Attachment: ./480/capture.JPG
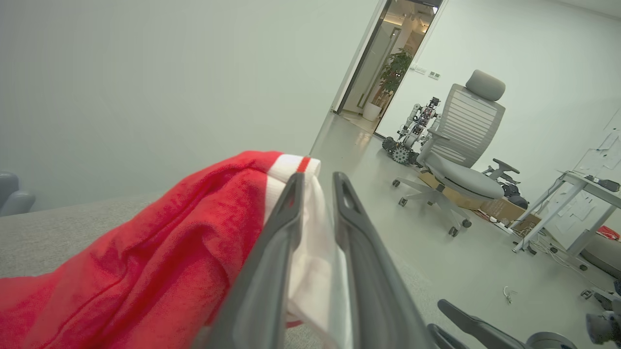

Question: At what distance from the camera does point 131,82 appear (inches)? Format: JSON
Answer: {"result_in": 18.1}

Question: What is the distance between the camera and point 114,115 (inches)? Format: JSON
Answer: {"result_in": 18.3}

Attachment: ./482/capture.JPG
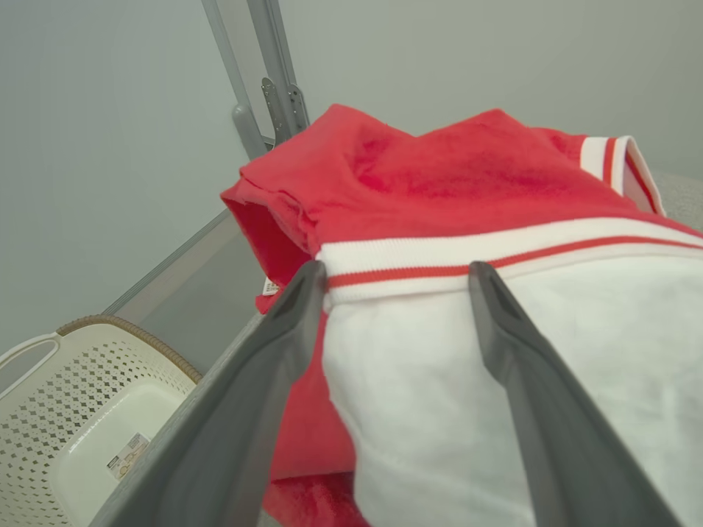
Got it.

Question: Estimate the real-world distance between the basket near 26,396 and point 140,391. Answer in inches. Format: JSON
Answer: {"result_in": 4.9}

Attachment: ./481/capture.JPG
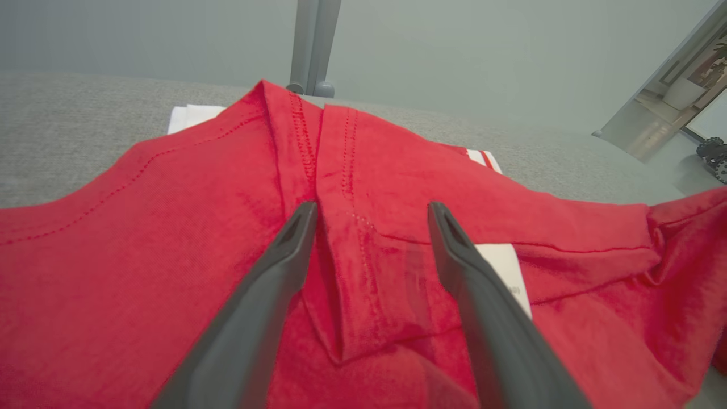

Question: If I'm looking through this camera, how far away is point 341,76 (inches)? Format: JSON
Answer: {"result_in": 21.1}

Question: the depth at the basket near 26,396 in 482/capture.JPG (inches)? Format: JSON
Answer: {"result_in": 17.4}

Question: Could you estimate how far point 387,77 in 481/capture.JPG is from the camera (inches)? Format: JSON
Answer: {"result_in": 22.4}

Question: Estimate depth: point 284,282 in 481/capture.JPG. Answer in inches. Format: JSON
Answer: {"result_in": 3.0}

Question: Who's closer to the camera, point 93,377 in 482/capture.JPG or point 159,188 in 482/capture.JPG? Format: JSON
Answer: {"result": "point 93,377 in 482/capture.JPG"}

